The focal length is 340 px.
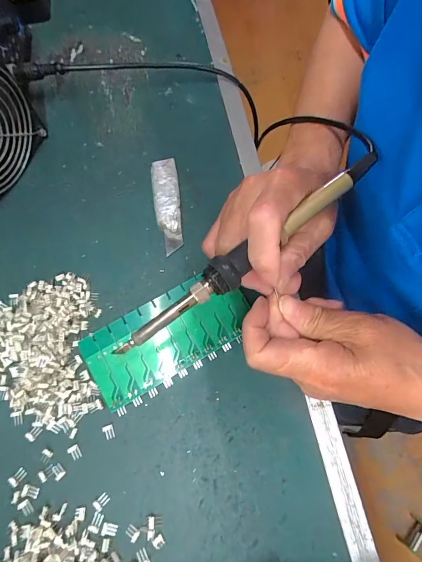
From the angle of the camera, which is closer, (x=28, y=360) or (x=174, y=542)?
(x=174, y=542)

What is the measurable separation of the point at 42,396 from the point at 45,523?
0.287 ft

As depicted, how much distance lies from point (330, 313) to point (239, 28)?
1583mm

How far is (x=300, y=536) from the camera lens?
24.5 cm

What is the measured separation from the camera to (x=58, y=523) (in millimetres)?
243

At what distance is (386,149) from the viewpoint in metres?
0.237

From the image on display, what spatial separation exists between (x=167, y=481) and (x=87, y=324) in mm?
140

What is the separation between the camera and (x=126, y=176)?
338 mm

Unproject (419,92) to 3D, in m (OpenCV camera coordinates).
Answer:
(0.132, -0.119, 0.213)

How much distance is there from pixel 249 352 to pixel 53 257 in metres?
0.207

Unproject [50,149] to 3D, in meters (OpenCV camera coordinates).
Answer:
(-0.163, -0.134, 0.343)

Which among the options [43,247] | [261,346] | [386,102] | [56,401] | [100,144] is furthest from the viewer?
[100,144]

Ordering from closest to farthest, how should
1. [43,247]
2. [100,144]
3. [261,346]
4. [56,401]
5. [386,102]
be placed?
[261,346], [386,102], [56,401], [43,247], [100,144]

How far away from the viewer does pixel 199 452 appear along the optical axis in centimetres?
26.2

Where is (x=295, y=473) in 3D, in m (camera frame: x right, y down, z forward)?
(0.064, 0.146, 0.255)

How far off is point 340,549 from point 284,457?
2.78 inches

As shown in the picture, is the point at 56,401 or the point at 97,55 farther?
the point at 97,55

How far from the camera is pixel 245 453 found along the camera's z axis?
262 millimetres

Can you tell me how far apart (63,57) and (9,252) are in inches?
9.54

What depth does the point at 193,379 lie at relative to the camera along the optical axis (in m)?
0.277

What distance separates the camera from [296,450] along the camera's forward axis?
26.0 cm

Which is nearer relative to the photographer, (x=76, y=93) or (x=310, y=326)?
(x=310, y=326)

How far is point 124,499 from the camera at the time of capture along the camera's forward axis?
0.252 metres
